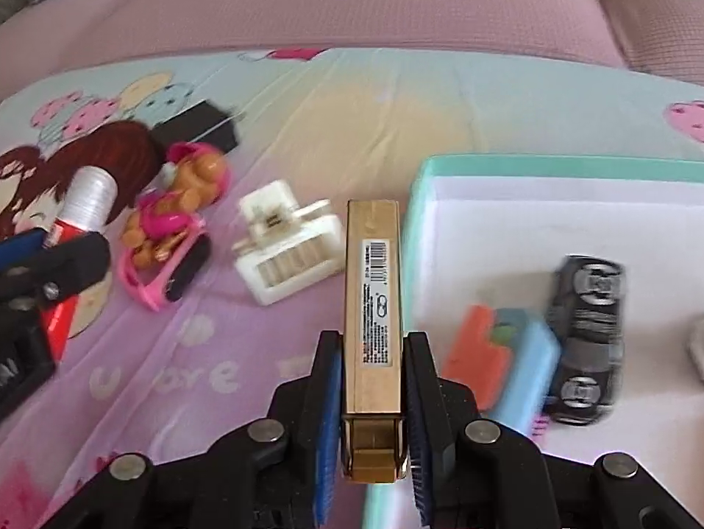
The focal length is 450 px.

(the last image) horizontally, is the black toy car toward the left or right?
right

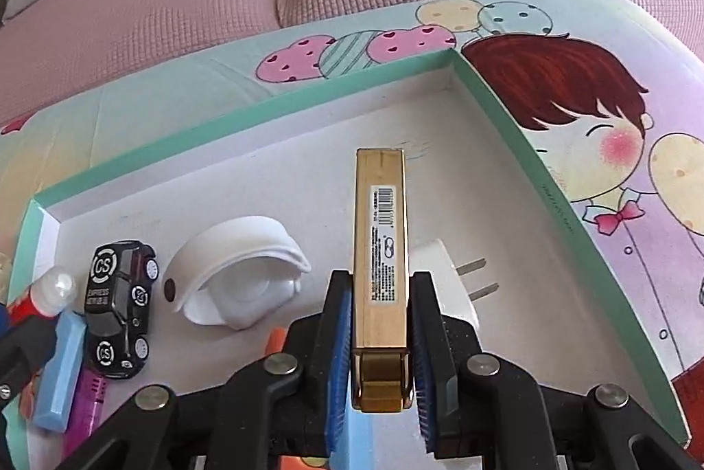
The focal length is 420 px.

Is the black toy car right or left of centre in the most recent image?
left

